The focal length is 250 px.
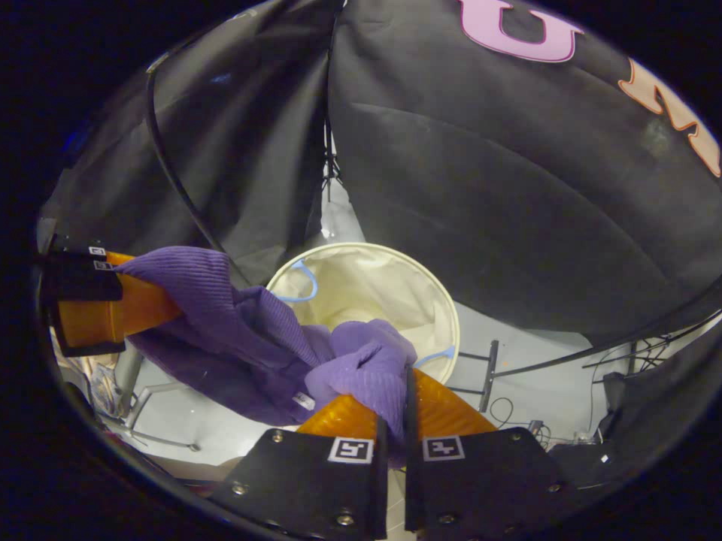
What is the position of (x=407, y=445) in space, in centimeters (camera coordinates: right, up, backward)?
(1.4, -7.3, -6.5)

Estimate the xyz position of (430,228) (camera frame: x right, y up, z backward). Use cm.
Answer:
(20.4, 14.5, -68.0)

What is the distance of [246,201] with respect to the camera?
67.1 centimetres

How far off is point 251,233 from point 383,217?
17.43 inches

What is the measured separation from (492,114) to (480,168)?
159mm

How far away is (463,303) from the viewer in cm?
80.6

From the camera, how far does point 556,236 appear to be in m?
0.43

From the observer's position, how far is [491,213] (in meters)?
0.52

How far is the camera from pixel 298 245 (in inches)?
33.97

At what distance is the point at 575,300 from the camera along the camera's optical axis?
0.48 metres

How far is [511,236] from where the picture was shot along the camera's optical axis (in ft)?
1.72

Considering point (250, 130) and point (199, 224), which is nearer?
point (250, 130)

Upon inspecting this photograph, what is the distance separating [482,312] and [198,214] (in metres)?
1.03

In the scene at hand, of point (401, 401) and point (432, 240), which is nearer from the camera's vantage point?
point (401, 401)

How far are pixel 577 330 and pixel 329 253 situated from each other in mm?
822

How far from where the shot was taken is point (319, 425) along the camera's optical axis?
8.2 centimetres

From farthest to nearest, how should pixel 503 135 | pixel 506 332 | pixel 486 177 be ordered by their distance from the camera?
1. pixel 506 332
2. pixel 486 177
3. pixel 503 135

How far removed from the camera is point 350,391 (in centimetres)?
10.7

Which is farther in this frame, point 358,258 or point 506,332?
point 506,332

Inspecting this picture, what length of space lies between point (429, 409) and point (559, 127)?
0.56 metres

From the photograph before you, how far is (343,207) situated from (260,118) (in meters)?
0.54

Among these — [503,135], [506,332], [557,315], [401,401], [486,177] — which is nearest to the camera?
[401,401]

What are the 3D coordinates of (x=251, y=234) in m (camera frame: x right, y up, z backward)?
(-0.368, 0.137, -0.736)
